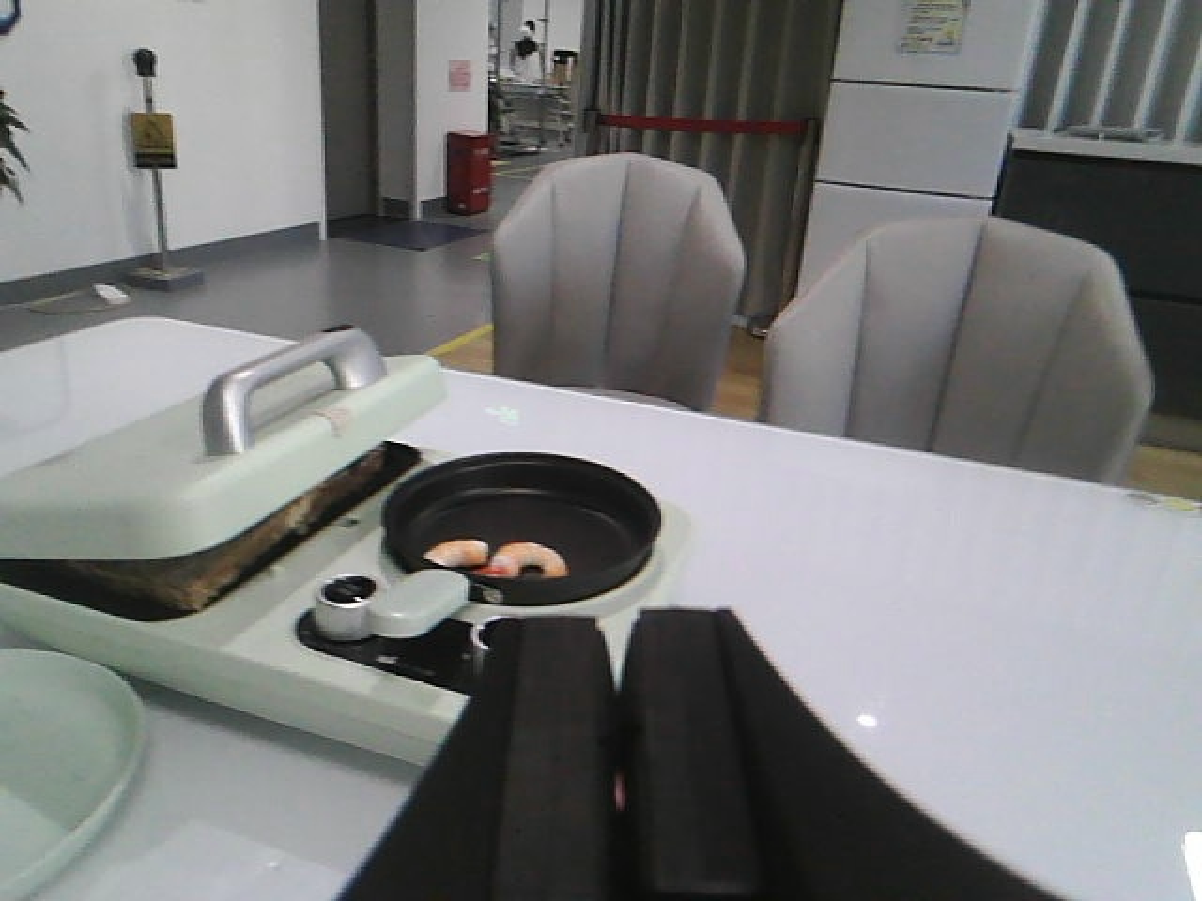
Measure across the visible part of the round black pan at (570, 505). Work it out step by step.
Physical size ≈ 15.6 cm
Edge pixels: (385, 529), (658, 529)
Size in pixels = 658 - 385 = 273 px
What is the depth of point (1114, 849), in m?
0.434
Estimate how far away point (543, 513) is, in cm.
59.2
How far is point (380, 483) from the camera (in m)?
0.609
